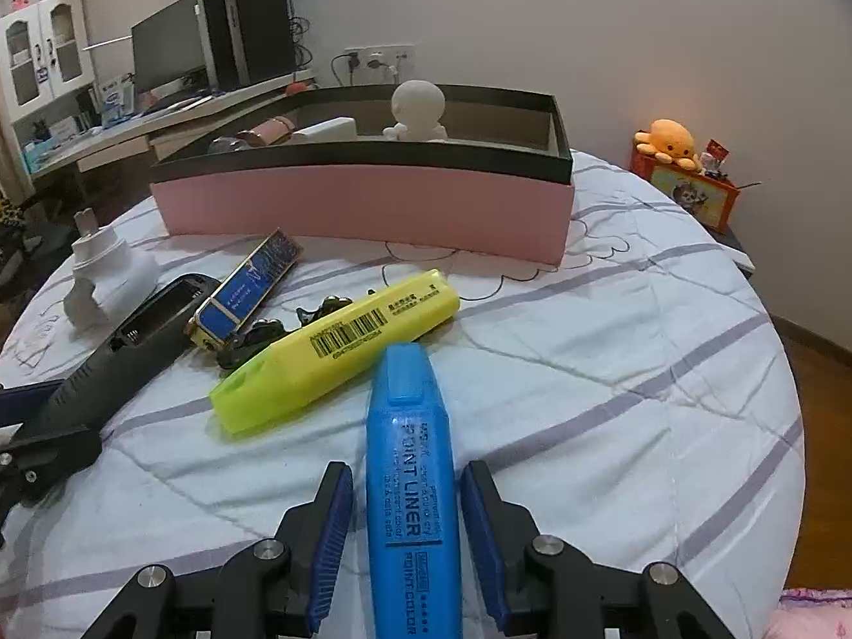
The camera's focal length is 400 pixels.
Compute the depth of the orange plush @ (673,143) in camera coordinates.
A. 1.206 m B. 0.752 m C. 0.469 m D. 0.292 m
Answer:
B. 0.752 m
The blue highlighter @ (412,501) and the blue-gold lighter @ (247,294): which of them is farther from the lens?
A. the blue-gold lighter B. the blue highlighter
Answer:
A. the blue-gold lighter
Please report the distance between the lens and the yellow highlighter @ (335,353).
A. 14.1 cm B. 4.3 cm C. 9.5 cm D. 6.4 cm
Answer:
A. 14.1 cm
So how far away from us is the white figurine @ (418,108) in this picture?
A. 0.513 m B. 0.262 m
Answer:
B. 0.262 m
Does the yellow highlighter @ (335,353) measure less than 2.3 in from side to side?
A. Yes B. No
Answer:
A. Yes
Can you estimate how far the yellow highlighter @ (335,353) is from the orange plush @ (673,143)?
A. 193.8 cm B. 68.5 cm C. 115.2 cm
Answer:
C. 115.2 cm
